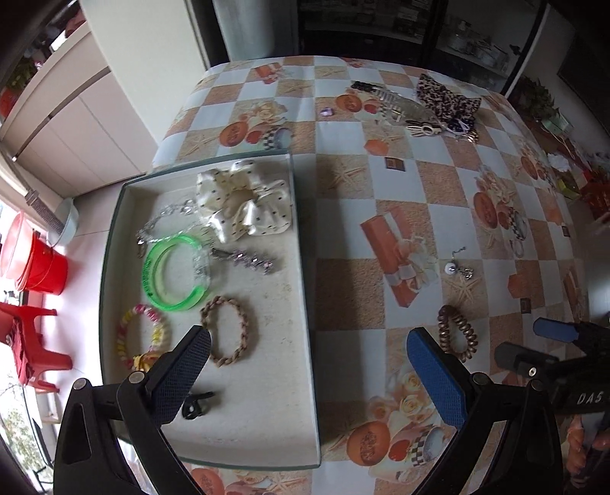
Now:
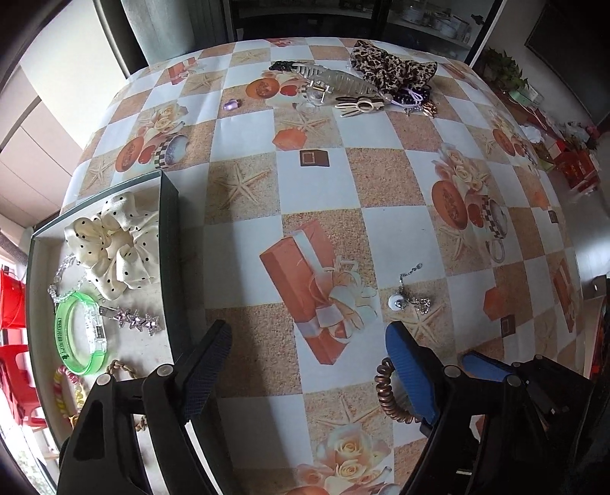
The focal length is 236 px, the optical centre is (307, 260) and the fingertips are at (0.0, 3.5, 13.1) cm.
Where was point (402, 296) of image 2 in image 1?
[454, 264]
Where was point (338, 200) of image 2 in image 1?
[412, 196]
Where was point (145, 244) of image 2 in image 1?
[271, 201]
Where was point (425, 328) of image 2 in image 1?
[468, 292]
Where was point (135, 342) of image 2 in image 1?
[244, 281]
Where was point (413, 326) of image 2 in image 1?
[460, 288]
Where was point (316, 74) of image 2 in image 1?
[393, 99]
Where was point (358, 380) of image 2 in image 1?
[424, 322]
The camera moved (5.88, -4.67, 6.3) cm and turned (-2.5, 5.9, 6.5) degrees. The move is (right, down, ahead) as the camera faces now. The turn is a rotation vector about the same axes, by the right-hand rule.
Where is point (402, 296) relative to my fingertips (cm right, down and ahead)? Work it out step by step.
In image 1: (454, 264)
Lens distortion: noticeable, but triangulation still works here
With the camera's turn undone = (454, 264) rotated by (2.5, -5.9, -6.5) degrees = (421, 239)
Parallax in y = 239 - 296 = -57 px
Pixels from centre = 239 - 260 = -21 px
Depth = (focal length · move down - pixels from centre · move ahead) / parallax = (236 · (-4.67) - (-21) · 6.3) / (-57) = (-1102.12 - (-132.3)) / (-57) = -969.82 / (-57) = 17.0 cm
Right of the camera ≈ 7.3 cm
Down from the camera ≈ 2.8 cm
Offset = (right, down, depth) - fingertips = (7.3, 2.8, 17.0) - (0.0, 3.5, 13.1) = (7.3, -0.7, 3.9) cm
If I closed now, would that point be between the fingertips? no
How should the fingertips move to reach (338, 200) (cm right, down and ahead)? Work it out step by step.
In image 1: (412, 196)
Lens distortion: too large to triangulate
Estimated depth ≈ 18.6 cm
Right of the camera = (x - centre x) · depth / focal length = (338 - 307) · 18.6 / 236 = 2.4 cm
Down from the camera = (y - centre y) · depth / focal length = (200 - 260) · 18.6 / 236 = -4.7 cm
Offset = (right, down, depth) - fingertips = (2.4, -4.7, 18.6) - (0.0, 3.5, 13.1) = (2.4, -8.2, 5.5) cm
If I closed now, would that point be between the fingertips? no
